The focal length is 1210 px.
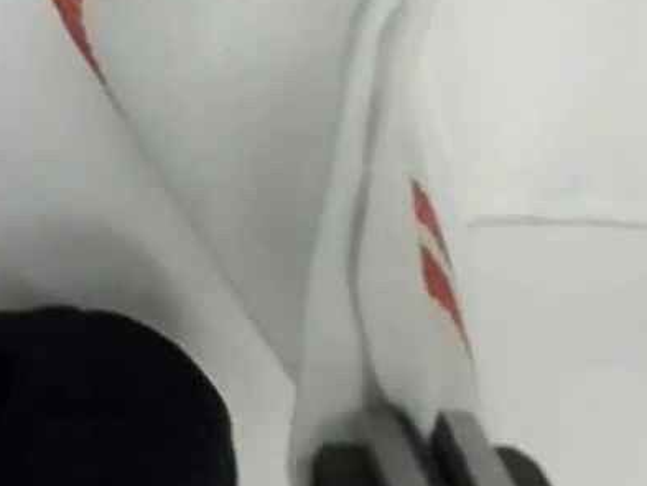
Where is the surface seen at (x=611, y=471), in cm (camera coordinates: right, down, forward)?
(15.9, 12.8, 68.4)

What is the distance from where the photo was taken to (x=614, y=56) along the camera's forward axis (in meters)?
0.575

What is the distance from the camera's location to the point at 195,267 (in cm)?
59.0

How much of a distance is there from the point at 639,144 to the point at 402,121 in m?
0.450

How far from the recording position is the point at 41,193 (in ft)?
1.845

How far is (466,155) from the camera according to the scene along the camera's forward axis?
583 millimetres

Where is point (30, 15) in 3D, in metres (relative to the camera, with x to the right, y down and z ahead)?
(-0.129, -0.099, 0.529)

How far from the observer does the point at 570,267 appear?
61.9 cm

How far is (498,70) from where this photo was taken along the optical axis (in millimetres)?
569

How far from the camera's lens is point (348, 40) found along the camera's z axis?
168 mm

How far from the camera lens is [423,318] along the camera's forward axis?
0.169 meters

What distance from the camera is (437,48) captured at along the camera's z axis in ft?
1.836

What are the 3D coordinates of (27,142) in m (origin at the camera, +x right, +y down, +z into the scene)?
(-0.137, -0.046, 0.552)
